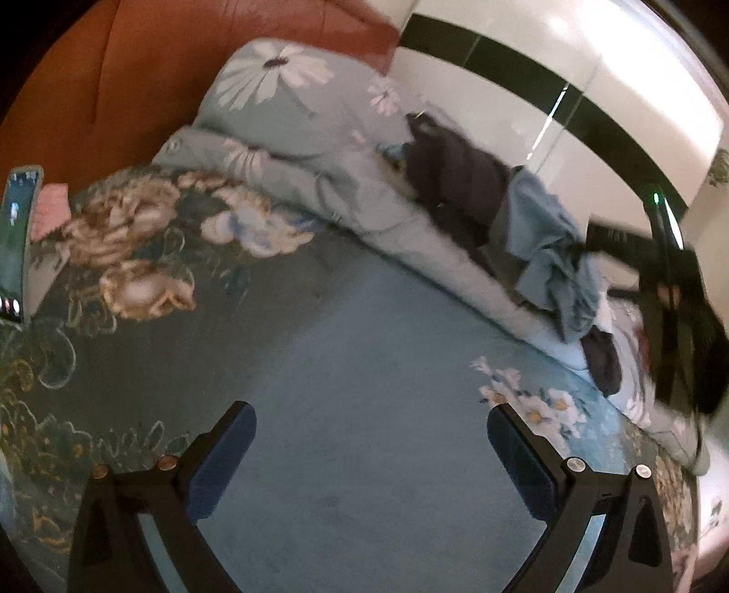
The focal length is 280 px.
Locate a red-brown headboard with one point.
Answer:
[137,69]

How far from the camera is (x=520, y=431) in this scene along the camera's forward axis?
8.5cm

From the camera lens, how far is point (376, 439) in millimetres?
227

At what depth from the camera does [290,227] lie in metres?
0.383

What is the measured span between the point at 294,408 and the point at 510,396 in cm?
26.1

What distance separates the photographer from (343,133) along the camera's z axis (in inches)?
15.22

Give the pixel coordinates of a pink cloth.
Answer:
(50, 210)

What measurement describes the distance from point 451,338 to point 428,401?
104 millimetres

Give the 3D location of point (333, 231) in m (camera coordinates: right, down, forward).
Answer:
(-0.050, -0.133, 0.408)

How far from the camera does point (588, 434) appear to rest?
1.030 feet

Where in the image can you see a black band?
(524,75)

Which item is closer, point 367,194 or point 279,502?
point 279,502

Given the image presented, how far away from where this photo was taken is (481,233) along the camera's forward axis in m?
0.383

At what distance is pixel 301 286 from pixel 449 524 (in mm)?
288

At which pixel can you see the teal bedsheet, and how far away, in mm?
(346, 365), 267 mm

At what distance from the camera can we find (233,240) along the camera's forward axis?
0.327 meters

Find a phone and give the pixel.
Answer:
(16, 247)

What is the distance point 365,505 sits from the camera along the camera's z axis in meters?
0.185

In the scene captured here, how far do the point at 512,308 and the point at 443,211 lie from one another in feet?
0.572

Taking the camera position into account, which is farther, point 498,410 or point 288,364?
point 288,364

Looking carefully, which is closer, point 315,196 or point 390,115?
point 315,196

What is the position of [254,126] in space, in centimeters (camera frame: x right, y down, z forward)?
(-19.0, -33.0, 36.8)

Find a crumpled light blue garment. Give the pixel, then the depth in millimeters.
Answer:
(551, 256), 352 millimeters
